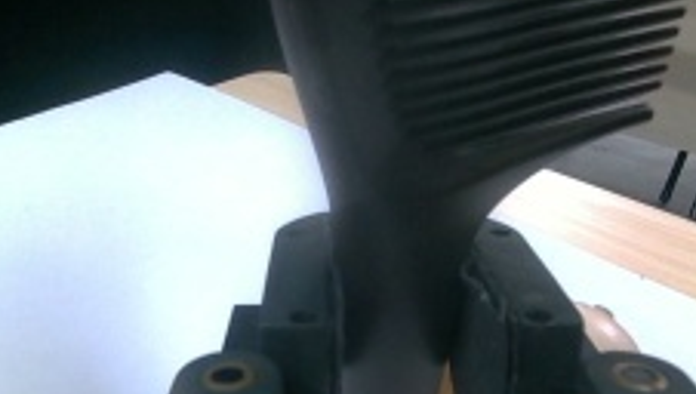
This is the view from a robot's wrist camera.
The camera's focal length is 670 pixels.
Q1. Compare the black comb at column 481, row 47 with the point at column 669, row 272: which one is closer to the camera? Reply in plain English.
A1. Going with the black comb at column 481, row 47.

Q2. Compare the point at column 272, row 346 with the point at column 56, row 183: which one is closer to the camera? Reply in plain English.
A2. Going with the point at column 272, row 346.

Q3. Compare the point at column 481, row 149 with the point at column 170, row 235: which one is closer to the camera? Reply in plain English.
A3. Going with the point at column 481, row 149.

